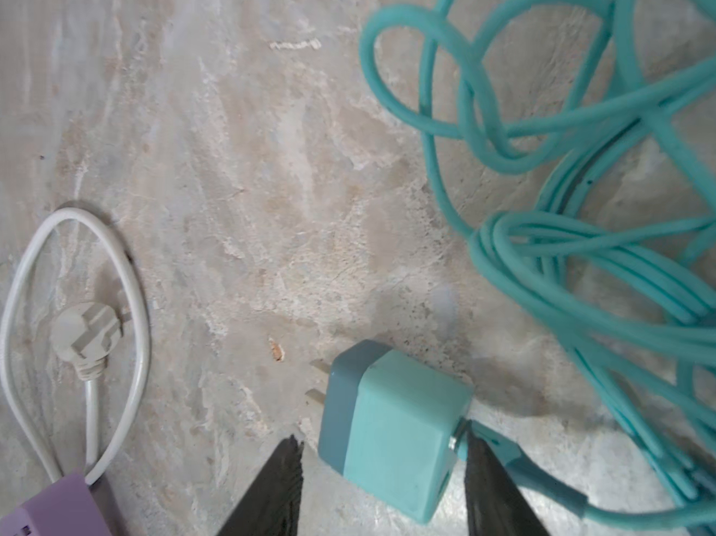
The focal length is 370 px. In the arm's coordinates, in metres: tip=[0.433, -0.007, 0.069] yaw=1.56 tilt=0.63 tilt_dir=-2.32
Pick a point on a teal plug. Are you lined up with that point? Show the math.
Teal plug: at (395, 406)
Spot straight below the gripper: (412, 420)
Offset right in the image ≈ -0.006 m
Offset up in the image ≈ 0.003 m
Image right, in the arm's axes = (cos(yaw), sin(yaw)) = (cos(1.56), sin(1.56)) = (0.011, 1.000)
Image up, in the arm's axes = (-sin(yaw), cos(yaw)) = (-1.000, 0.011)
Move = offset right × image right + offset up × image up = -0.006 × (0.011, 1.000) + 0.003 × (-1.000, 0.011) = (-0.003, -0.006) m
New position = tip + move = (0.433, -0.007) + (-0.003, -0.006) = (0.430, -0.013) m
Length of the move = √((-0.003)² + (-0.006)²) = 0.007 m
Lined up (within 0.02 m)? 0.007 < 0.02, so yes
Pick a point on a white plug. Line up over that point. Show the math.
White plug: at (85, 329)
Spot straight below the gripper: (412, 420)
Offset right in the image ≈ -0.212 m
Offset up in the image ≈ 0.002 m
Image right, in the arm's axes = (cos(yaw), sin(yaw)) = (cos(1.56), sin(1.56)) = (0.011, 1.000)
Image up, in the arm's axes = (-sin(yaw), cos(yaw)) = (-1.000, 0.011)
Move = offset right × image right + offset up × image up = -0.212 × (0.011, 1.000) + 0.002 × (-1.000, 0.011) = (-0.004, -0.212) m
New position = tip + move = (0.433, -0.007) + (-0.004, -0.212) = (0.429, -0.219) m
Length of the move = √((-0.004)² + (-0.212)²) = 0.212 m
Lined up to begin with (within 0.02 m)? 0.212 ≥ 0.02, so no
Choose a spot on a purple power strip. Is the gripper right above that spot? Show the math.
Purple power strip: at (56, 524)
Spot straight below the gripper: (412, 420)
Offset right in the image ≈ -0.243 m
Offset up in the image ≈ -0.119 m
Image right, in the arm's axes = (cos(yaw), sin(yaw)) = (cos(1.56), sin(1.56)) = (0.011, 1.000)
Image up, in the arm's axes = (-sin(yaw), cos(yaw)) = (-1.000, 0.011)
Move = offset right × image right + offset up × image up = -0.243 × (0.011, 1.000) + (-0.119) × (-1.000, 0.011) = (0.116, -0.244) m
New position = tip + move = (0.433, -0.007) + (0.116, -0.244) = (0.549, -0.251) m
Length of the move = √(0.116² + (-0.244)²) = 0.270 m
Lined up (within 0.02 m)? 0.270 ≥ 0.02, so no
